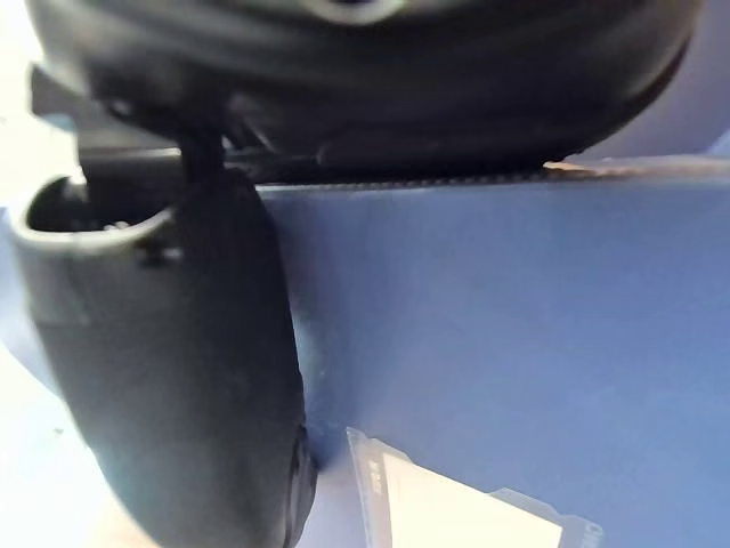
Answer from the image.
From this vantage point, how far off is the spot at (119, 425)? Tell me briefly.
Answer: Approximately 61 mm.
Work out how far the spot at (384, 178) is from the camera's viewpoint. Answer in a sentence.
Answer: That's 61 mm.
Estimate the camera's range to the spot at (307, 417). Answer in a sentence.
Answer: I'd estimate 91 mm.
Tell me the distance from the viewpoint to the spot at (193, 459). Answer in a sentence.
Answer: It's roughly 64 mm from the lens.
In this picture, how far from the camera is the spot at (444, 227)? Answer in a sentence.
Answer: The camera is 59 mm from the spot at (444, 227).
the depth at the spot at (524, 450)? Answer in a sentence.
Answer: The depth is 72 mm.
